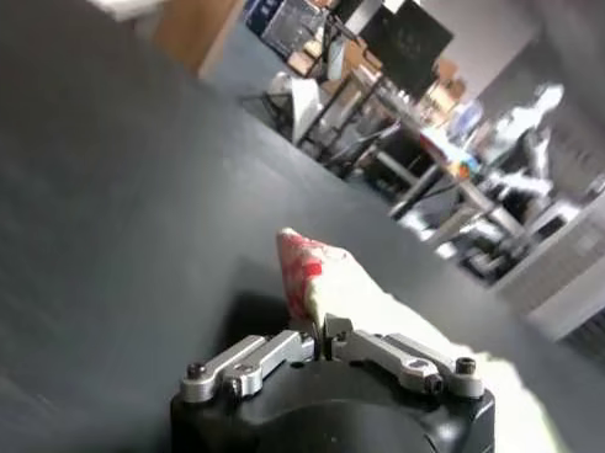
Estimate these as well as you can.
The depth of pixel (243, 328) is twenty-five centimetres.
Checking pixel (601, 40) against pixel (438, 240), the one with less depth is pixel (438, 240).
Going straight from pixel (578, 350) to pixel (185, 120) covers one hundred forty-six centimetres.
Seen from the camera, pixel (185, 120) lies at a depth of thirty-nine centimetres.
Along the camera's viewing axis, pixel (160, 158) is thirty-two centimetres out.
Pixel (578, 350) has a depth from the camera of one hundred thirty-one centimetres.
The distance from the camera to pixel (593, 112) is five hundred seventy-one centimetres.
